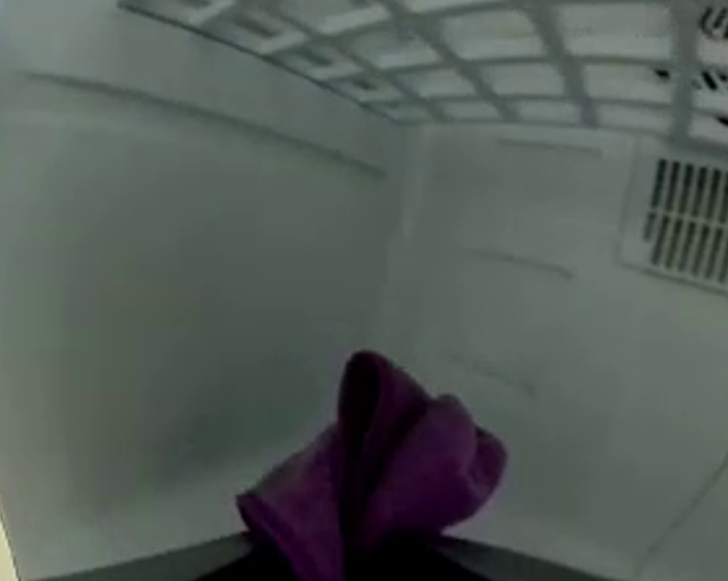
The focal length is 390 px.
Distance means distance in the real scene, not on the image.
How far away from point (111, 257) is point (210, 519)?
13.9cm

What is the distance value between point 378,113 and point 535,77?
0.088 meters

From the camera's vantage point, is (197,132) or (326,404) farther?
(326,404)

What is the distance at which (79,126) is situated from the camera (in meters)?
0.103

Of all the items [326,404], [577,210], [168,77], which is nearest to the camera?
[168,77]

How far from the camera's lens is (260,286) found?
0.170 metres

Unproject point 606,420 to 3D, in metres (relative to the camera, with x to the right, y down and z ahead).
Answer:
(0.112, 0.058, 0.161)

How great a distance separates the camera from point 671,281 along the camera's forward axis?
147mm

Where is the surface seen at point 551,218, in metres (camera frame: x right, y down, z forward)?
(0.089, -0.035, 0.180)

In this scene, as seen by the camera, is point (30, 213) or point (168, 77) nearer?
point (30, 213)

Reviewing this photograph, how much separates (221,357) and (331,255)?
0.243ft

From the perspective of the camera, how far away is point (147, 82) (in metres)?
0.116

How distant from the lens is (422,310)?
8.72 inches

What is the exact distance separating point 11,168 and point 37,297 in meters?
0.040

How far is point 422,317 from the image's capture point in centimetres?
22.1

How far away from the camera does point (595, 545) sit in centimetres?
15.6

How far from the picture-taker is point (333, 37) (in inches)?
4.88

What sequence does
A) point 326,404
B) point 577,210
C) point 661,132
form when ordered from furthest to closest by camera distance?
point 326,404 > point 577,210 > point 661,132

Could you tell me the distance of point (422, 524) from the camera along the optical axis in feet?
0.296

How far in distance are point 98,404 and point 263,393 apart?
7.8 centimetres

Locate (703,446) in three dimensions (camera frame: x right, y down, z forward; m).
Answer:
(0.147, 0.064, 0.133)

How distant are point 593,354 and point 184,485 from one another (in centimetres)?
19.8

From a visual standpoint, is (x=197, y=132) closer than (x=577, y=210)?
Yes
